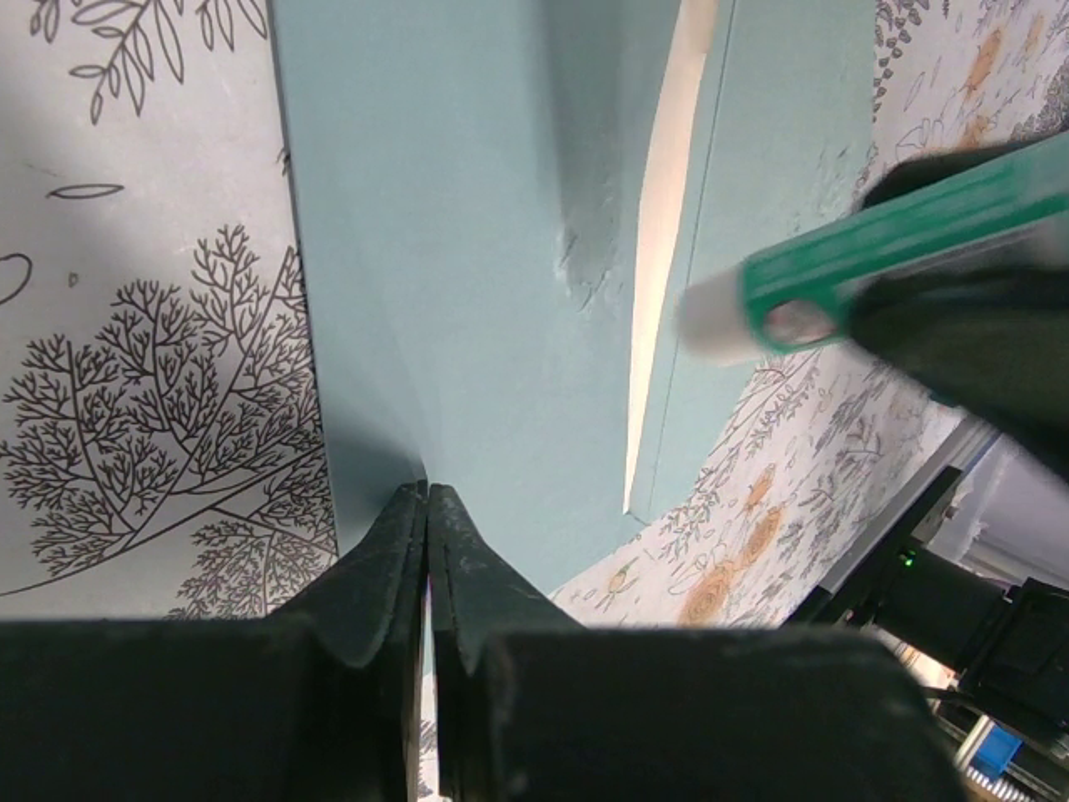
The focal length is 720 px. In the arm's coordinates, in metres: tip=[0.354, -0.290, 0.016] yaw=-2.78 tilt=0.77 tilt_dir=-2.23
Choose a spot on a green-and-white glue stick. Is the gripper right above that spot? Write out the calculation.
Green-and-white glue stick: pixel (1039, 209)
Where the gripper would land: (412, 489)
Offset right in the image ≈ 0.036 m
Offset up in the image ≈ 0.068 m
Image right, in the arm's axes = (cos(yaw), sin(yaw)) = (cos(-2.78), sin(-2.78)) = (-0.935, -0.354)
Image up, in the arm's axes = (-sin(yaw), cos(yaw)) = (0.354, -0.935)
Move = offset right × image right + offset up × image up = 0.036 × (-0.935, -0.354) + 0.068 × (0.354, -0.935) = (-0.010, -0.076) m
New position = tip + move = (0.354, -0.290) + (-0.010, -0.076) = (0.344, -0.366) m
Distance to move = √((-0.010)² + (-0.076)²) = 0.077 m
Lined up (within 0.02 m)? 0.077 ≥ 0.02, so no
